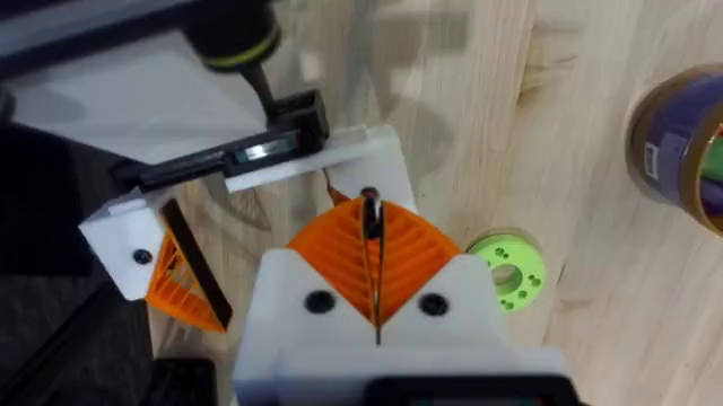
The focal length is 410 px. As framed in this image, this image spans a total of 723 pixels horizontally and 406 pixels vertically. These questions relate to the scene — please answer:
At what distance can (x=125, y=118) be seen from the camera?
0.14 m

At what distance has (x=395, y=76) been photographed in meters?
0.37

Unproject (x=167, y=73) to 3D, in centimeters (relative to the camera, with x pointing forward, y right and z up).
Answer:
(11.7, -5.6, 3.5)

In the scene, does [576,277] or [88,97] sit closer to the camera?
[88,97]

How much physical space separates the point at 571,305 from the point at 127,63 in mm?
495

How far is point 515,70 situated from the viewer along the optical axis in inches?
14.64

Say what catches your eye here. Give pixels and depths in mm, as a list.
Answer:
- bucket [672,142]: 338 mm

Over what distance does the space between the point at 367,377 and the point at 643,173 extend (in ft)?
1.30

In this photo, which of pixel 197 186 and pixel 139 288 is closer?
pixel 139 288

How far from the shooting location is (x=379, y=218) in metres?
0.18

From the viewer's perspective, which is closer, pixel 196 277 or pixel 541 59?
pixel 196 277

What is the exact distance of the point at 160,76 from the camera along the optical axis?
0.12 meters

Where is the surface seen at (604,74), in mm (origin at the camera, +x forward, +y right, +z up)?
(378, 218, 112)

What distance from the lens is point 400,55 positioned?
0.36 metres

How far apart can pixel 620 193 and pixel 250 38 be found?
0.43m

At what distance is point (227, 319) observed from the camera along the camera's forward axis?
26.2 centimetres

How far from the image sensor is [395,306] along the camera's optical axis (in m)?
0.14

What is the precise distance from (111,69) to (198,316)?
0.18m
